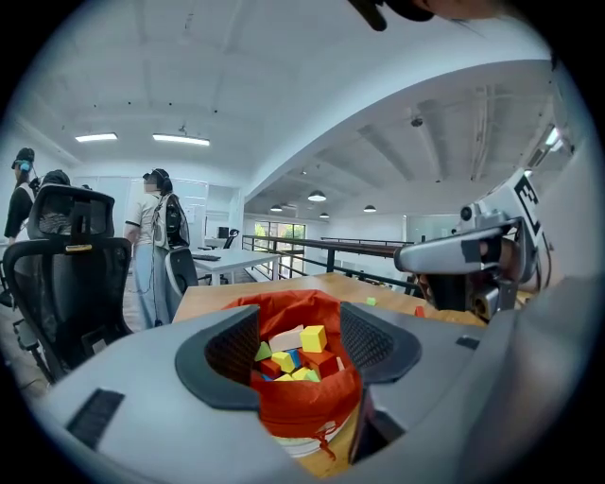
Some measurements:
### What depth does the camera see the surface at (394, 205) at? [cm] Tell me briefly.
Looking through the camera, the surface at (394, 205) is about 478.3 centimeters away.

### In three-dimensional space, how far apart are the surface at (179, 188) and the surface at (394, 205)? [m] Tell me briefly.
The real-world distance between the surface at (179, 188) and the surface at (394, 205) is approximately 6.933 meters.

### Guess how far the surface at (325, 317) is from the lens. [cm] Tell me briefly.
The camera is separated from the surface at (325, 317) by 20.4 centimeters.

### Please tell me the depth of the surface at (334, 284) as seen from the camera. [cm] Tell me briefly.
The estimated depth of the surface at (334, 284) from the camera is 83.4 centimeters.

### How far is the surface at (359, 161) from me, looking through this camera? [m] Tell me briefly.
The surface at (359, 161) has a depth from the camera of 3.784 meters.

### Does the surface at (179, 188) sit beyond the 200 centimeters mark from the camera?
yep

